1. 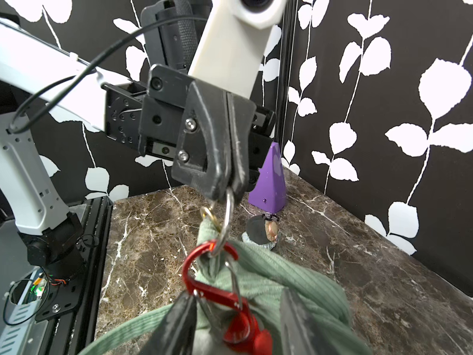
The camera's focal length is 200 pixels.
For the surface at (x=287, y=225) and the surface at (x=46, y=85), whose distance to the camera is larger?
The surface at (x=287, y=225)
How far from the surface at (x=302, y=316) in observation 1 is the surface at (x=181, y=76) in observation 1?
133 mm
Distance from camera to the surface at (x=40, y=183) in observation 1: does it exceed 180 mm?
Yes
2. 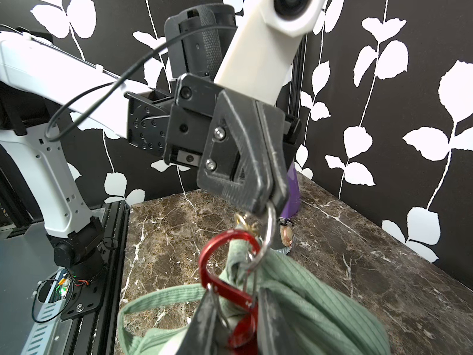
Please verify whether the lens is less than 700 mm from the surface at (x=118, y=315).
Yes
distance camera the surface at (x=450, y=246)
447 mm
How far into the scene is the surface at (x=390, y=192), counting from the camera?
553 mm
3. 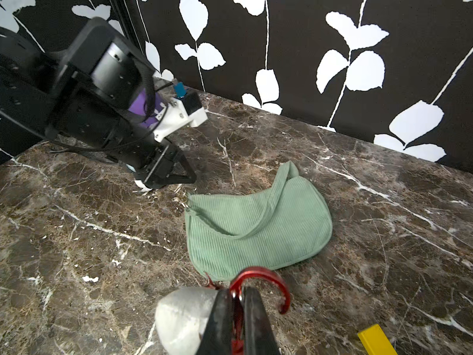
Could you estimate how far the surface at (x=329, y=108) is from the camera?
515 mm
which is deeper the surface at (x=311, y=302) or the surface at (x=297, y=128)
The surface at (x=297, y=128)
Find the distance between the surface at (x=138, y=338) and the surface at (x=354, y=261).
356 mm
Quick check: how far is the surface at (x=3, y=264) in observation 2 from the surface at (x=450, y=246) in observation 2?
1088 mm
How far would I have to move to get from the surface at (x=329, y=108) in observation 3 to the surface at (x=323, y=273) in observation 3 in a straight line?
378 mm
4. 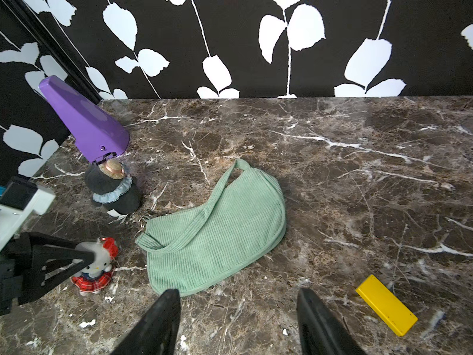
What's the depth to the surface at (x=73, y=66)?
693 mm
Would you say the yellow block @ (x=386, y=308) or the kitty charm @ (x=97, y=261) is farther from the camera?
The kitty charm
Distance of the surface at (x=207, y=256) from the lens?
323 mm
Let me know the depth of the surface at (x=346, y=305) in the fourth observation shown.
264 mm
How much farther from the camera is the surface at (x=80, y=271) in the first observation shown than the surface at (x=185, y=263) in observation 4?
118 mm
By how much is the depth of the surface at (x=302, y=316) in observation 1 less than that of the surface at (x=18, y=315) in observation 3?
239 mm
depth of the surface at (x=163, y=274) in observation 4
322 mm
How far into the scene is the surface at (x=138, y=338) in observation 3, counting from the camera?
283 mm
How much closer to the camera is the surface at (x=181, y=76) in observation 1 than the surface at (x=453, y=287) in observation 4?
124 mm
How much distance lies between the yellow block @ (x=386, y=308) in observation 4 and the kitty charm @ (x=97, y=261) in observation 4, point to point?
424 mm
